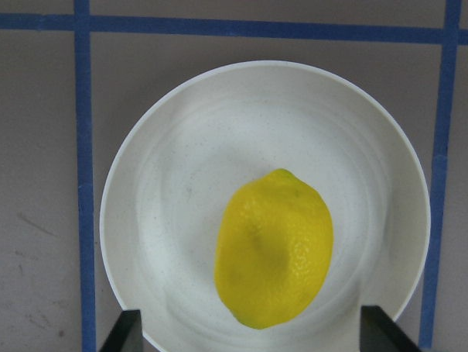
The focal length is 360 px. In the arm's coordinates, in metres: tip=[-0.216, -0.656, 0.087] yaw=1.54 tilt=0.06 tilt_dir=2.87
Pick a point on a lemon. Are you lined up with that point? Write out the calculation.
Lemon: pixel (276, 238)
Going straight down, the gripper lands at: (244, 297)
Gap right in the image ≈ 0.015 m
Gap up in the image ≈ 0.030 m
Image right, in the arm's axes = (cos(yaw), sin(yaw)) = (cos(1.54), sin(1.54)) = (0.031, 1.000)
Image up, in the arm's axes = (-sin(yaw), cos(yaw)) = (-1.000, 0.031)
Move = gap right × image right + gap up × image up = 0.015 × (0.031, 1.000) + 0.030 × (-1.000, 0.031) = (-0.030, 0.016) m
Target = tip + move = (-0.216, -0.656) + (-0.030, 0.016) = (-0.246, -0.640) m
Length of the move = √((-0.030)² + 0.016²) = 0.034 m
Lined up (within 0.02 m)? 0.034 ≥ 0.02, so no
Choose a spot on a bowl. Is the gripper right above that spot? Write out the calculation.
Bowl: pixel (244, 120)
Going straight down, the gripper lands at: (244, 297)
Gap right in the image ≈ 0.005 m
Gap up in the image ≈ 0.095 m
Image right, in the arm's axes = (cos(yaw), sin(yaw)) = (cos(1.54), sin(1.54)) = (0.031, 1.000)
Image up, in the arm's axes = (-sin(yaw), cos(yaw)) = (-1.000, 0.031)
Move = gap right × image right + gap up × image up = 0.005 × (0.031, 1.000) + 0.095 × (-1.000, 0.031) = (-0.095, 0.008) m
Target = tip + move = (-0.216, -0.656) + (-0.095, 0.008) = (-0.311, -0.648) m
Length of the move = √((-0.095)² + 0.008²) = 0.095 m
Lined up (within 0.02 m)? 0.095 ≥ 0.02, so no
